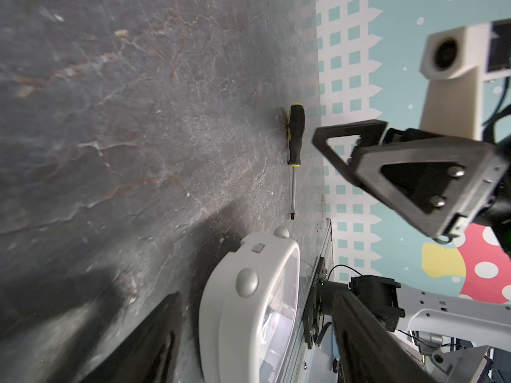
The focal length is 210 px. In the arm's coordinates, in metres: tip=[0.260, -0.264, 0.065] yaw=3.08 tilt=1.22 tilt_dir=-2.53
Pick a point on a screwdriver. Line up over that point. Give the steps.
Screwdriver: pixel (295, 125)
Where the gripper would land: (168, 291)
Offset right in the image ≈ 0.188 m
Offset up in the image ≈ 0.159 m
Image right, in the arm's axes = (cos(yaw), sin(yaw)) = (cos(3.08), sin(3.08)) = (-0.998, 0.062)
Image up, in the arm's axes = (-sin(yaw), cos(yaw)) = (-0.062, -0.998)
Move = offset right × image right + offset up × image up = 0.188 × (-0.998, 0.062) + 0.159 × (-0.062, -0.998) = (-0.197, -0.147) m
Goal = tip + move = (0.260, -0.264) + (-0.197, -0.147) = (0.063, -0.411) m
Length of the move = √((-0.197)² + (-0.147)²) = 0.246 m
Already lined up (within 0.02 m)? 0.246 ≥ 0.02, so no
